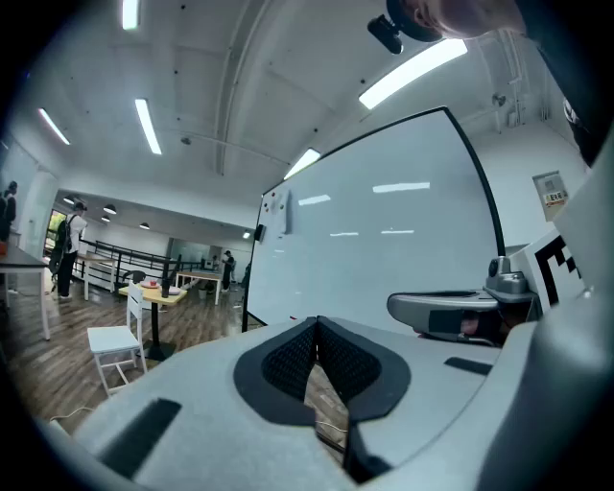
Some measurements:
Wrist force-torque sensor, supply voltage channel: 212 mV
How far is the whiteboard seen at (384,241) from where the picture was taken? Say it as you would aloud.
forty centimetres
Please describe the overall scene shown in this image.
The image is a wide-angle view of a spacious indoor room with a wooden floor, a white ceiling and bright linear lights. A large board with a dark frame stands behind the gripper, while tables, white seating and several people can be seen to the left. Part of a person is also visible at the upper right.
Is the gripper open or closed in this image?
The gripper appears to be open, with a gap between its two dark fingers.
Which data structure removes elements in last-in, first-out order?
A stack
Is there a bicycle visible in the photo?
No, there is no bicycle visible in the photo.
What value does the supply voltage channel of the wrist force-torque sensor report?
212 mV
